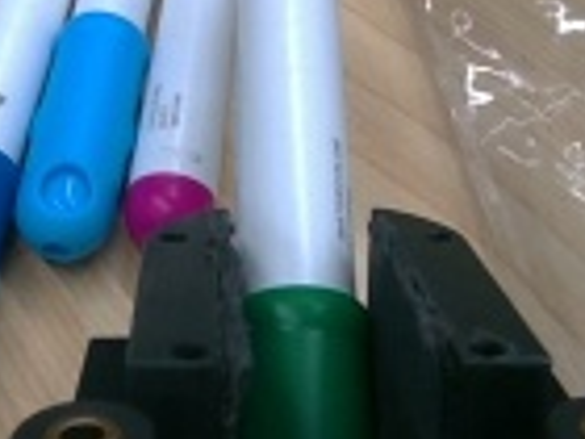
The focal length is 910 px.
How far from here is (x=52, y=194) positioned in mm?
144

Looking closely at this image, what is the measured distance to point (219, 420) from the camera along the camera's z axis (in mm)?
75

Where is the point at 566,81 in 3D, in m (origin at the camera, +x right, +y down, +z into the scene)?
(0.057, -0.029, 0.195)

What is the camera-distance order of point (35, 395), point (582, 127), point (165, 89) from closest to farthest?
point (35, 395) < point (165, 89) < point (582, 127)

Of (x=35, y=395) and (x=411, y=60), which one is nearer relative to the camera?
(x=35, y=395)

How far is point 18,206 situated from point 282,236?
0.192ft

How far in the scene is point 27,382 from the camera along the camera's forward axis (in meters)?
0.140

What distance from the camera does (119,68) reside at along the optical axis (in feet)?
0.520

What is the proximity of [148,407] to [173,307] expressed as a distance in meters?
0.012

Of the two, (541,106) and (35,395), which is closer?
(35,395)

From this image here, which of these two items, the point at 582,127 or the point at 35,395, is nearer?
the point at 35,395

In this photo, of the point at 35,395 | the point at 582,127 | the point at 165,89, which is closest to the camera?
the point at 35,395

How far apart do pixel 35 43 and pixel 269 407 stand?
98mm

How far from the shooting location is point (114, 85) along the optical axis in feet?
0.513

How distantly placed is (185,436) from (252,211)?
0.135ft

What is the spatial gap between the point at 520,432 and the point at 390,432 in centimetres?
1.7

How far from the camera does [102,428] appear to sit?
0.071 metres

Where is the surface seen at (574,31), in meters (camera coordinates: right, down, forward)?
(0.061, -0.041, 0.204)

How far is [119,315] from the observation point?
149mm

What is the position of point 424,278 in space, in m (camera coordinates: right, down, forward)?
(0.012, 0.006, 0.089)

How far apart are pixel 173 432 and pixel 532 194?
11.8 cm

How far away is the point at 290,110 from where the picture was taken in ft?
0.394

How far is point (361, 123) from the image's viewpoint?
0.180m
